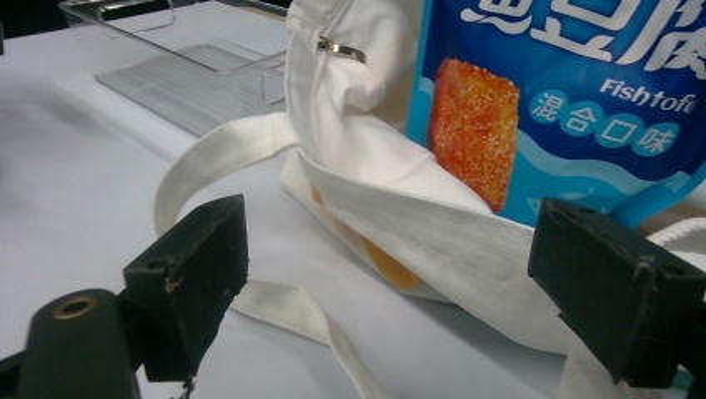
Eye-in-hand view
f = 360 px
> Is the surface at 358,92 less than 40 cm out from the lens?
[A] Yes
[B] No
[A] Yes
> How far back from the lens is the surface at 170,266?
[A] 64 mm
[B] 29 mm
[A] 64 mm
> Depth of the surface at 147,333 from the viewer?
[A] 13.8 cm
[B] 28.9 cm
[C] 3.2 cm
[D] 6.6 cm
[D] 6.6 cm
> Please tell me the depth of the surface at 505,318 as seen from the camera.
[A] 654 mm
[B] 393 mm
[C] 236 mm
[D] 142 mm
[D] 142 mm
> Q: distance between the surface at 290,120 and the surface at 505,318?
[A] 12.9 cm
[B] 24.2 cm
[A] 12.9 cm
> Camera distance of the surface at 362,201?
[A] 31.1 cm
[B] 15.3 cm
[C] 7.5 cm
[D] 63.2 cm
[B] 15.3 cm
